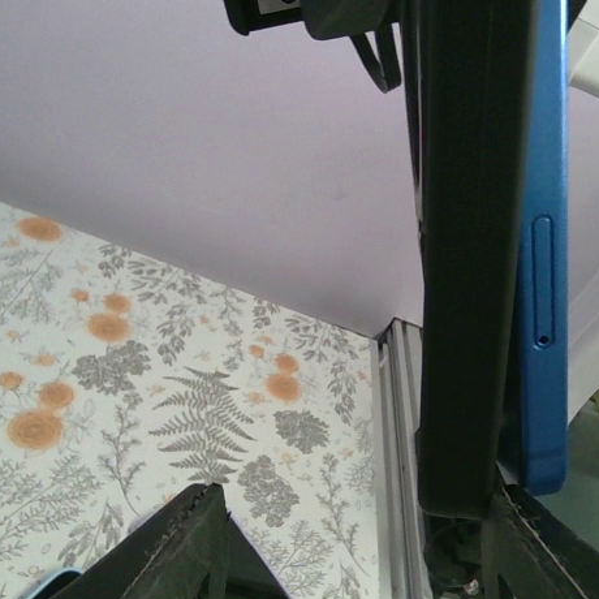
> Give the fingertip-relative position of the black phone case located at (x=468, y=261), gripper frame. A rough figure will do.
right: 1 cm, then up: 5 cm, then forward: 0 cm
